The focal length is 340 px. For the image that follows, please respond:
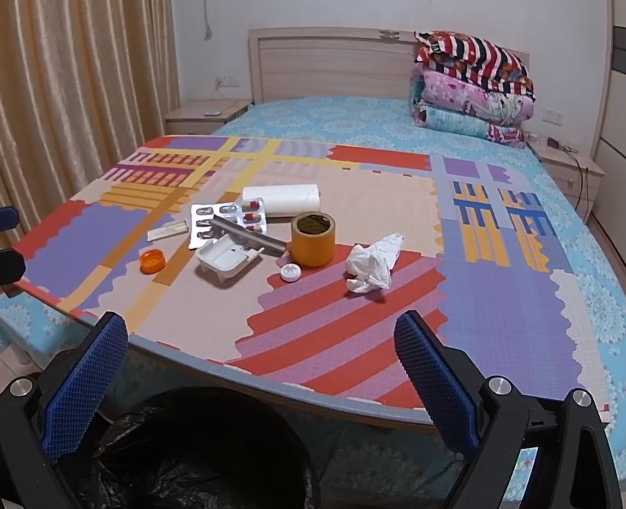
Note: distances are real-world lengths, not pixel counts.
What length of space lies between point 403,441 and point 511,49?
6.914 feet

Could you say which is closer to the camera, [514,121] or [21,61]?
[21,61]

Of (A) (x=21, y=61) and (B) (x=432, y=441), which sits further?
(A) (x=21, y=61)

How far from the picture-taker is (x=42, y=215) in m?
1.215

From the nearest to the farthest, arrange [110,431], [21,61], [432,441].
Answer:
[110,431] < [432,441] < [21,61]

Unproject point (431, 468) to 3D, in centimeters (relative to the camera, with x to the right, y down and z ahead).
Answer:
(19.3, 32.8, 41.7)

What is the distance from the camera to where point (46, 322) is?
58.6cm

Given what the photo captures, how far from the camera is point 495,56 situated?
1289 millimetres

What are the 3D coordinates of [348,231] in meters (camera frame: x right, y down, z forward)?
(0.044, -0.028, 0.410)

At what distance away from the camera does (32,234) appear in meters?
0.397

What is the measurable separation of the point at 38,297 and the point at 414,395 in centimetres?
41.9

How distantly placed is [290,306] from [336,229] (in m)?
0.133

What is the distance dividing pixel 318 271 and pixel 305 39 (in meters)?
1.956

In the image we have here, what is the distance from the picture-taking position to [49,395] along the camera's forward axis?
60 mm

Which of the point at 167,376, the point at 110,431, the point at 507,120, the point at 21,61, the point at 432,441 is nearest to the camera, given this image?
the point at 110,431

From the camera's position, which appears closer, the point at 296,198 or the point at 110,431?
the point at 110,431

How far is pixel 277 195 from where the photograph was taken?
1.371 feet

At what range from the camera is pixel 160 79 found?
178.9 cm

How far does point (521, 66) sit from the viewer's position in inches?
51.09

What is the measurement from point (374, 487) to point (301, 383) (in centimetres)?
30.3

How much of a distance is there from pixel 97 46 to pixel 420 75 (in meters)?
1.768

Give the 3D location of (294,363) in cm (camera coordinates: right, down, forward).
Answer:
(-1.4, 9.1, 27.1)

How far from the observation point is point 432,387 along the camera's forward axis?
90 millimetres
